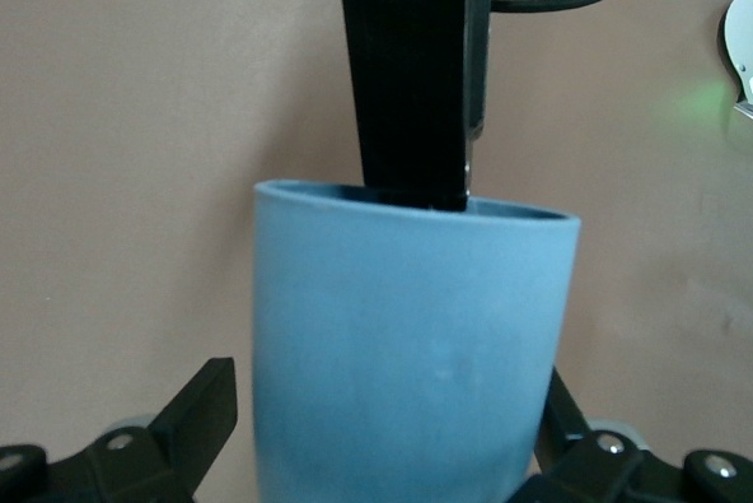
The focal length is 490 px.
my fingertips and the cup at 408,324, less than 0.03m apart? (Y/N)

N

